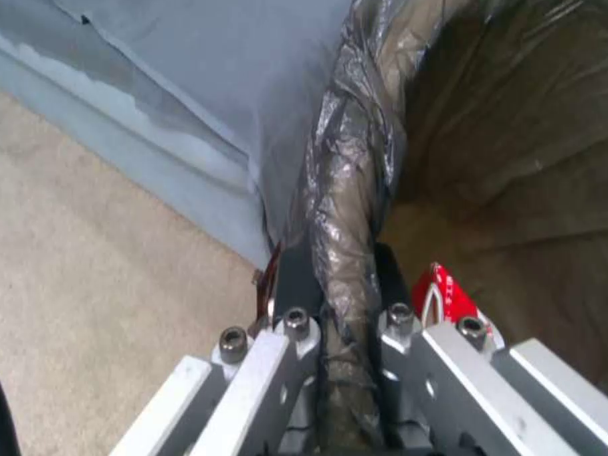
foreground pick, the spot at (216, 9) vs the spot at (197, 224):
The spot at (216, 9)
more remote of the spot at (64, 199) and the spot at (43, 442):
The spot at (64, 199)
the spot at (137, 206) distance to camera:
698 millimetres
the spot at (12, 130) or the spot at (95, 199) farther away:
The spot at (12, 130)
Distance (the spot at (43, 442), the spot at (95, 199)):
385 millimetres
